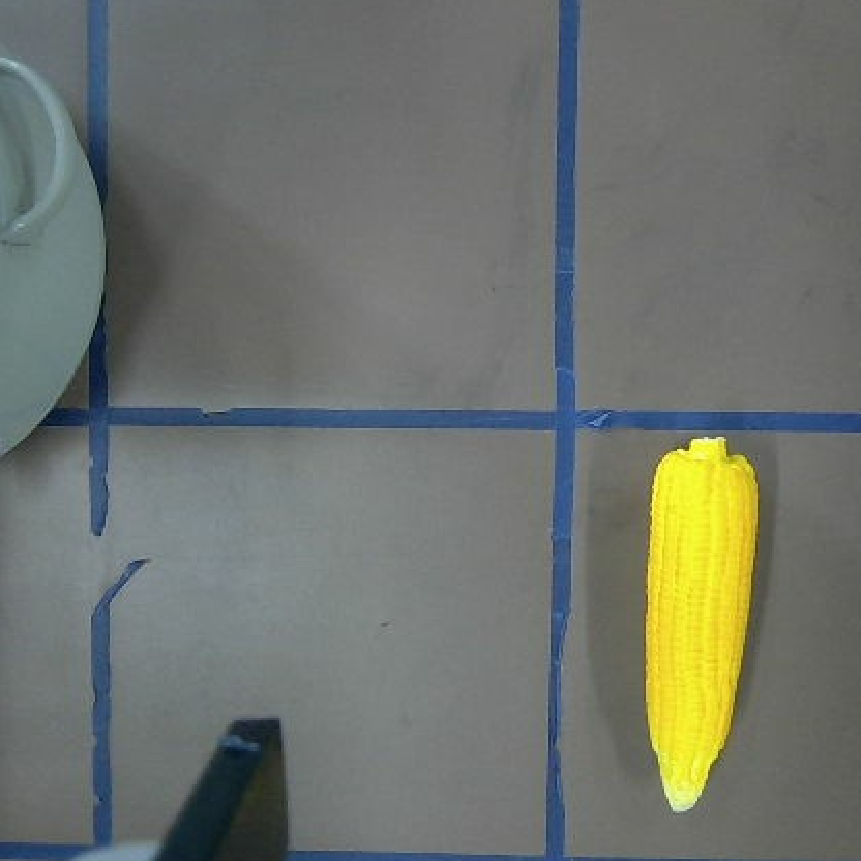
To fit around the corn near column 704, row 495, the fingers should spread 0.047 m.
Measured from the camera, the corn near column 704, row 495 is 0.455 m away.
The true length of the corn near column 704, row 495, not its pixel size, is 0.190 m.
